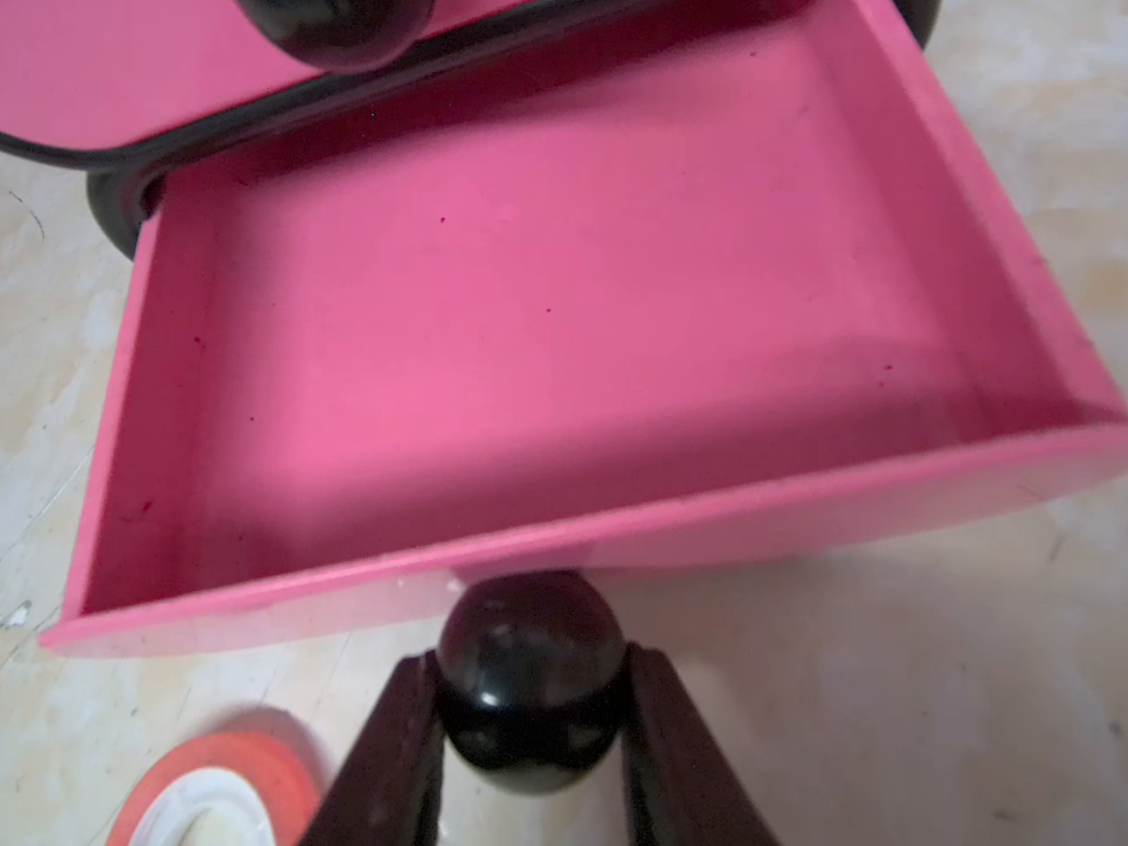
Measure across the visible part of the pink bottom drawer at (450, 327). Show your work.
Actual span ≈ 17.5 cm
Edge pixels: (107, 397), (1014, 214)
Span in pixels = √((1014 - 107)² + (397 - 214)²) = 925 px
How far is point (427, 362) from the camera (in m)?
0.141
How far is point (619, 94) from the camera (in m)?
0.150
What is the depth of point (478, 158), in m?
0.155
